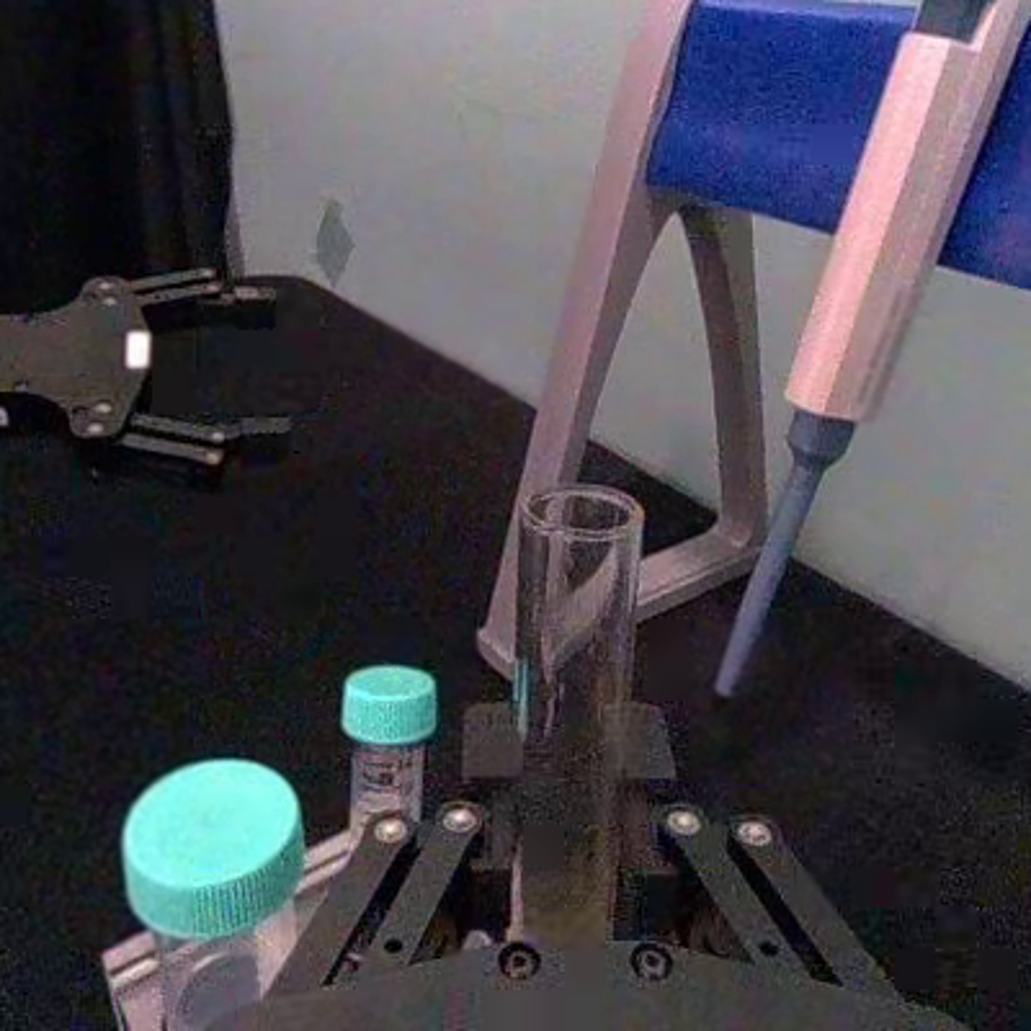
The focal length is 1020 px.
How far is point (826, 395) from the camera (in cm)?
27.4
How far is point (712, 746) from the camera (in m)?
0.392
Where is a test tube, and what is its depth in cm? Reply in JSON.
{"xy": [565, 862], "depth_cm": 14.3}
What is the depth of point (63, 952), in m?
0.300
